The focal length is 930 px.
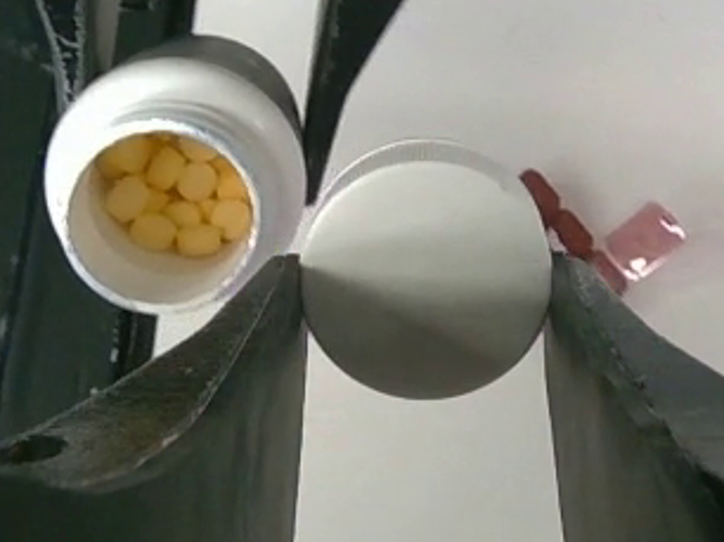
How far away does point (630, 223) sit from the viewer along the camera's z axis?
490 mm

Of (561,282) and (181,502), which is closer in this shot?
(181,502)

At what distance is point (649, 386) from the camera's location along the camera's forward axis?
0.091m

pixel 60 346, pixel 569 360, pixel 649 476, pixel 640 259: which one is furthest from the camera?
pixel 60 346

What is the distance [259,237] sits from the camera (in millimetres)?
177

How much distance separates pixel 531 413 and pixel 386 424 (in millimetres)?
77

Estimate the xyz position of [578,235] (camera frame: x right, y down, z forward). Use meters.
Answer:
(0.119, -0.020, 0.501)

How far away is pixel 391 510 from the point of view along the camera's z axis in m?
0.492

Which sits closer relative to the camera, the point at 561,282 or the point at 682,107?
the point at 561,282

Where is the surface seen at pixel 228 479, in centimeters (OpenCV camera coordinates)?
(-1.3, 2.0, 9.6)

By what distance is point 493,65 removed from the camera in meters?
0.551

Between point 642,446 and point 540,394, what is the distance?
42.9 centimetres

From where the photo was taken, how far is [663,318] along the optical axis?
509mm

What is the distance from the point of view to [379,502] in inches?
19.41

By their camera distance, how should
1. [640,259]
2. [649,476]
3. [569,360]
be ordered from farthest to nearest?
[640,259]
[569,360]
[649,476]

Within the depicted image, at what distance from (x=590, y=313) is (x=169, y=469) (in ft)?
0.195

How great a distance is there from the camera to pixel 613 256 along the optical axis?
1.624 feet

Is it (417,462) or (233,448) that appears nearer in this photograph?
(233,448)

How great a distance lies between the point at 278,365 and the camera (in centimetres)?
12.0

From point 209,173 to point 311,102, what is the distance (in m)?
0.050

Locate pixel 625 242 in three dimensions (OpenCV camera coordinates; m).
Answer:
(0.142, -0.015, 0.490)

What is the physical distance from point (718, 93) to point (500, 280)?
0.457 meters

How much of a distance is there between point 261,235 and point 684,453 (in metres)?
0.115
